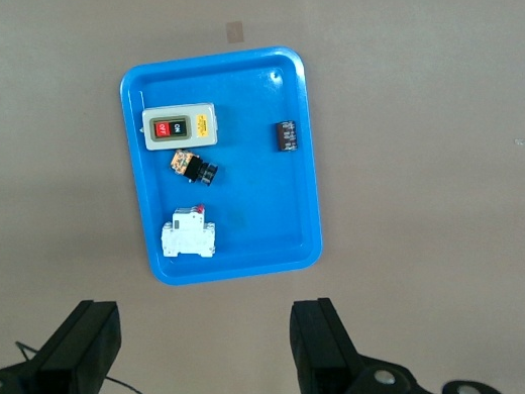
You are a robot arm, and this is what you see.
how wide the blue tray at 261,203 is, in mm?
263 mm

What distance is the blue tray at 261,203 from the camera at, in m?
0.613 m

